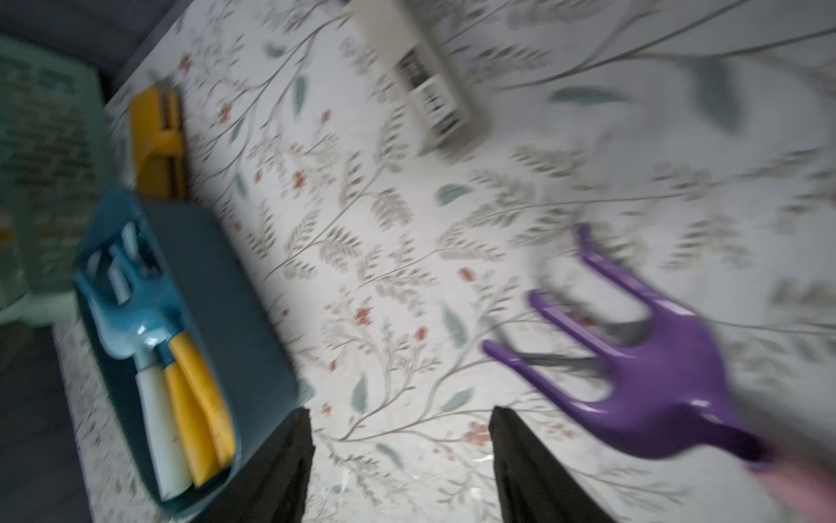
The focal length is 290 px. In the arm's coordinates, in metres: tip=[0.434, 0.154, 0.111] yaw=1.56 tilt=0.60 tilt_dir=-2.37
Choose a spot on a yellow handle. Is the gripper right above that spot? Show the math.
Yellow handle: pixel (196, 436)
Spot straight below the gripper: (477, 333)
Error right in the picture ≈ -0.224 m
Error up in the picture ≈ -0.101 m
Picture right, in the arm's axes = (cos(yaw), sin(yaw)) = (cos(1.56), sin(1.56)) = (0.011, 1.000)
Picture up, in the arm's axes = (-sin(yaw), cos(yaw)) = (-1.000, 0.011)
Move = error right * picture right + error up * picture up = -0.224 * (0.011, 1.000) + (-0.101) * (-1.000, 0.011) = (0.099, -0.225) m
Target = tip + move = (0.434, 0.154) + (0.099, -0.225) = (0.533, -0.071) m
Length of the move = sqrt(0.099^2 + (-0.225)^2) = 0.246 m
Lined up (within 0.02 m)? 0.246 >= 0.02, so no
